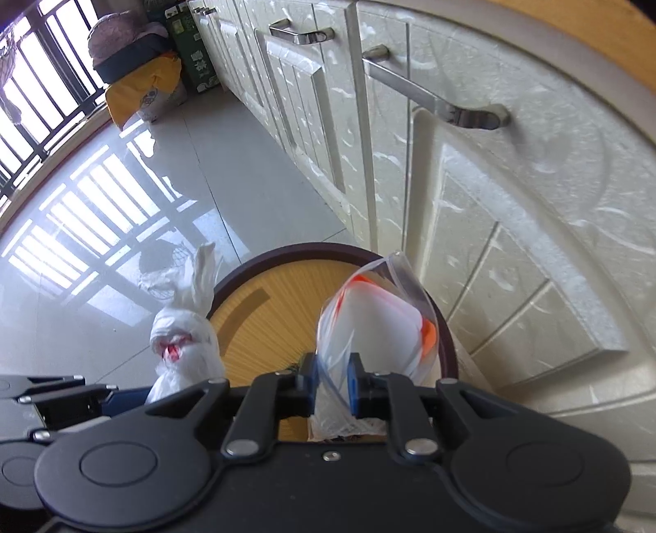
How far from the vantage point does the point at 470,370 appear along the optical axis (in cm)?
32.7

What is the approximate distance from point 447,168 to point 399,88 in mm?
69

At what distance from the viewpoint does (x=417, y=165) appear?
0.217 metres

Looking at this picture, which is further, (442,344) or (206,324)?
(442,344)

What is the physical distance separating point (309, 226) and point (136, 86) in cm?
97.8

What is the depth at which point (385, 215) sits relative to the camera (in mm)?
333

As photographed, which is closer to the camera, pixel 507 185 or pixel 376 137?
pixel 507 185

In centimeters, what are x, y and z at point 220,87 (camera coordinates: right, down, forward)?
(-48.6, -83.2, 103.0)

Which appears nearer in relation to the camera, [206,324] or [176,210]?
[206,324]

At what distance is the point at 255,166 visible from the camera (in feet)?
2.428

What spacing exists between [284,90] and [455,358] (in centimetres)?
41.8

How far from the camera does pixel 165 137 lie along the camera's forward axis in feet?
3.066

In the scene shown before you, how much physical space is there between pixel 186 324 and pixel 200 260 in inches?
1.60

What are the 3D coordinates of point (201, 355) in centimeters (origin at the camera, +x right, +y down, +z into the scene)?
(-7.8, 4.2, 16.3)

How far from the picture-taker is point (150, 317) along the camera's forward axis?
0.589m

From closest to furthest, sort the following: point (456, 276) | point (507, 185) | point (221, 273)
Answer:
point (507, 185) → point (456, 276) → point (221, 273)

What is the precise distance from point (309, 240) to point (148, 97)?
3.242 feet

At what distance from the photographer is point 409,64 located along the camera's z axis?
145 mm

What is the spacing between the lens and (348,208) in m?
0.451

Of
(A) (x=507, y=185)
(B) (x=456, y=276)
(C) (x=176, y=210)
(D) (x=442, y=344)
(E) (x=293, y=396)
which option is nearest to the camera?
(E) (x=293, y=396)

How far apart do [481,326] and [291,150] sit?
50.3 cm

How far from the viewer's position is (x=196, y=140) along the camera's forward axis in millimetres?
866

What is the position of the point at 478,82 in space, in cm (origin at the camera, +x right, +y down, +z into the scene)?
(6.9, -9.8, 11.2)
